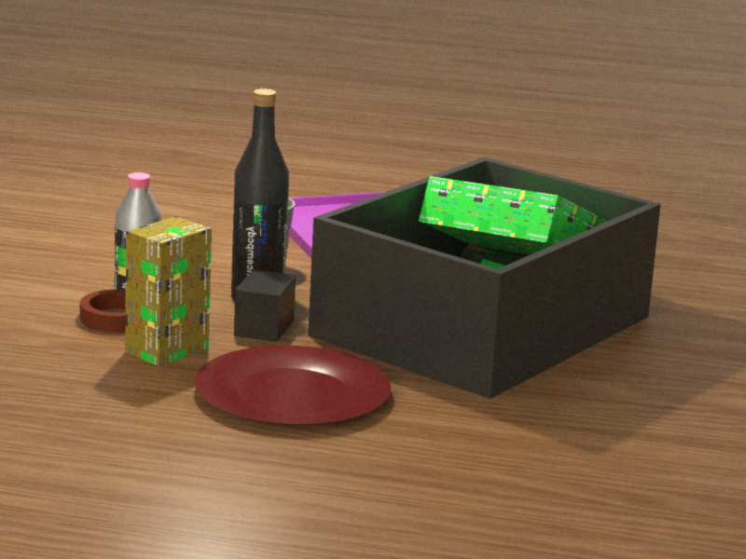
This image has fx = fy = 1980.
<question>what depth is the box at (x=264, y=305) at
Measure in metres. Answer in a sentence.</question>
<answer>From the lens, the box at (x=264, y=305) is about 2.64 m away.</answer>
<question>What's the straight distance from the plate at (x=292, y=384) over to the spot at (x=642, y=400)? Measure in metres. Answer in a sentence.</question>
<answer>A straight line from the plate at (x=292, y=384) to the spot at (x=642, y=400) would be 0.45 m long.</answer>
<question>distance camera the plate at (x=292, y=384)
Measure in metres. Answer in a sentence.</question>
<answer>The camera sees the plate at (x=292, y=384) at a depth of 2.52 m.</answer>
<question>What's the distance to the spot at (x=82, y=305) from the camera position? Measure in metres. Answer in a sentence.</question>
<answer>The z-distance from the camera to the spot at (x=82, y=305) is 2.68 m.</answer>
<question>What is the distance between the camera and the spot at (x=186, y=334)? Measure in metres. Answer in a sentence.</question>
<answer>The spot at (x=186, y=334) has a depth from the camera of 2.58 m.</answer>
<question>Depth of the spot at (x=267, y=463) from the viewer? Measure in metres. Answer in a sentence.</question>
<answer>Measured from the camera, the spot at (x=267, y=463) is 2.31 m away.</answer>
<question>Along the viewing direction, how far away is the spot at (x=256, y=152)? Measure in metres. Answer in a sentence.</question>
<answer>The camera is separated from the spot at (x=256, y=152) by 2.71 m.</answer>
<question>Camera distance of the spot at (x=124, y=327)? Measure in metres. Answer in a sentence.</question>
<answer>From the viewpoint of this photo, the spot at (x=124, y=327) is 2.66 m away.</answer>
